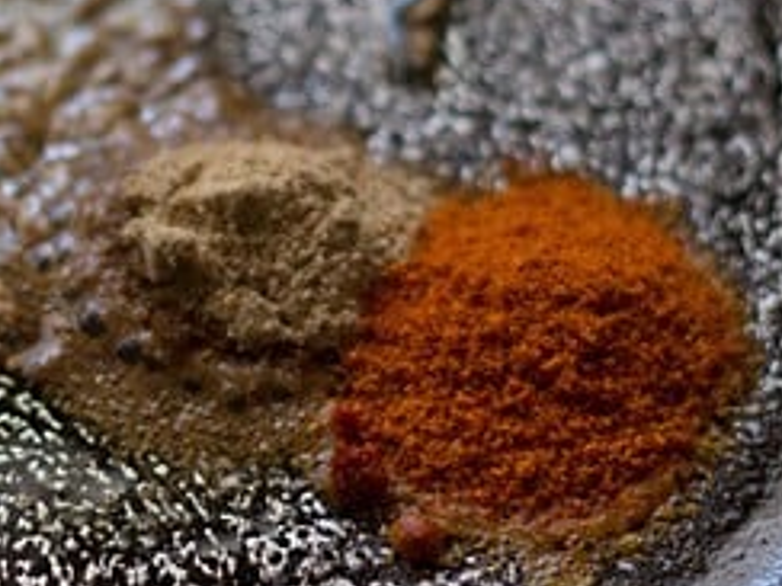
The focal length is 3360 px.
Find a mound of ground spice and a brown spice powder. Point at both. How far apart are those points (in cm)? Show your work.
Mound of ground spice: at (533, 369), depth ≈ 21.5 cm
Brown spice powder: at (229, 296), depth ≈ 21.7 cm
Gap across the image ≈ 2.0 cm
Depth gap = 21.7 - 21.5 = 0.2 cm
Straight-line distance = √(gap across the image² + depth gap²) = √(2.0² + 0.2²) = 2.0 cm
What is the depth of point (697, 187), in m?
0.234
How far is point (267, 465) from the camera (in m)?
0.217
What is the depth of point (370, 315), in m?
0.219
